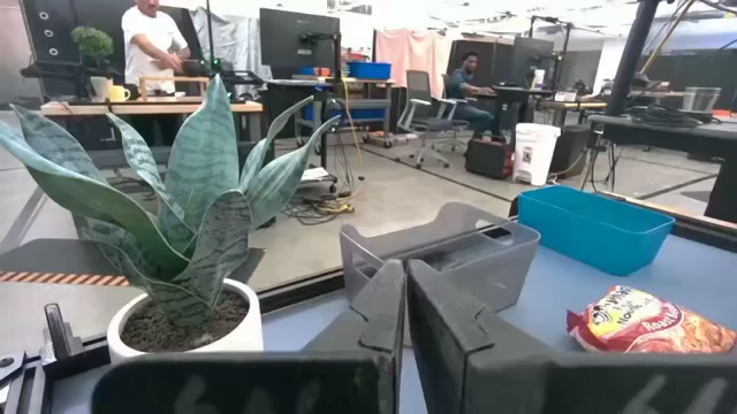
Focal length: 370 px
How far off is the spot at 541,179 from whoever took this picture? 379.1 centimeters
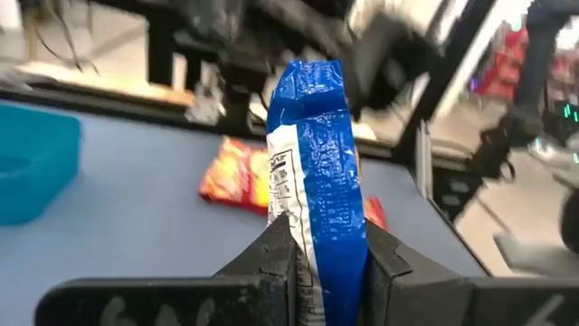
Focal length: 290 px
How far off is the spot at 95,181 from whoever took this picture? 36.3 centimeters
